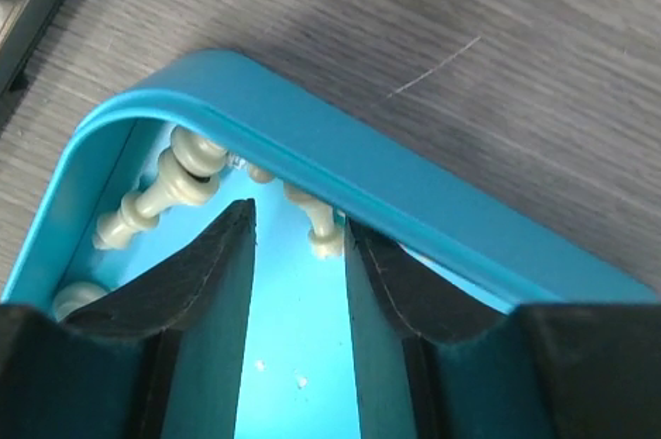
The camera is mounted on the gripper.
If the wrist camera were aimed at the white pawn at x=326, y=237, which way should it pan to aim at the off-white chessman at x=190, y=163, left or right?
left
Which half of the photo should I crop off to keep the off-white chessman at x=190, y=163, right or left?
right
